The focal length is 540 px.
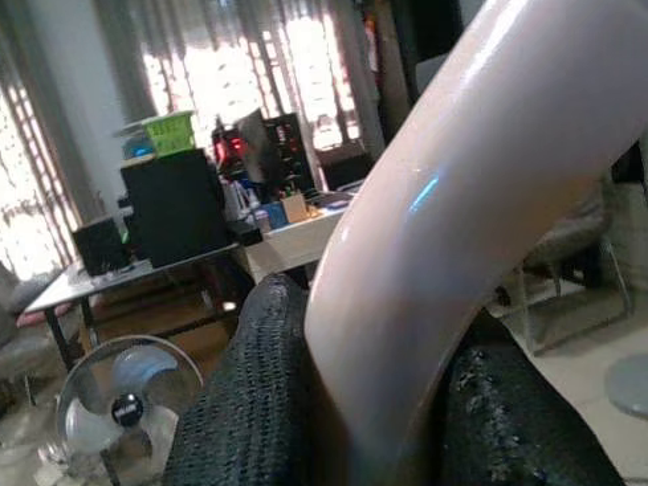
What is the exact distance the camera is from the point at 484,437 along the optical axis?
6.0cm

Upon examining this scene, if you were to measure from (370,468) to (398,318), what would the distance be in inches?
0.89

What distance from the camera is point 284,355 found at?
0.229 feet

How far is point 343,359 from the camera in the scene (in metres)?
0.071

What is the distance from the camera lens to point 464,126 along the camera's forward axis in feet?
0.216

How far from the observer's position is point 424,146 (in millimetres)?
68

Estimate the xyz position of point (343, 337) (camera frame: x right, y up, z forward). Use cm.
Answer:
(0.3, -1.2, 7.1)

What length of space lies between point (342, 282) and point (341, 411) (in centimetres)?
1.8

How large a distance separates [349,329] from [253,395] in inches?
0.61

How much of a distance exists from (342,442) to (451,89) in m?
0.049

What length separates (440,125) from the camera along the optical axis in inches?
2.66

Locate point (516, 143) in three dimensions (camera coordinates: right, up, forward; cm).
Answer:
(2.3, 1.2, 6.5)

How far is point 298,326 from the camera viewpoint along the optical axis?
0.259ft

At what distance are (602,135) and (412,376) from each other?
0.125 feet

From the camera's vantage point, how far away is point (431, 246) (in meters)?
0.066

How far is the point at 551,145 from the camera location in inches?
2.57

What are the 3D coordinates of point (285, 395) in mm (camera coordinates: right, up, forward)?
(-5, -18, 62)
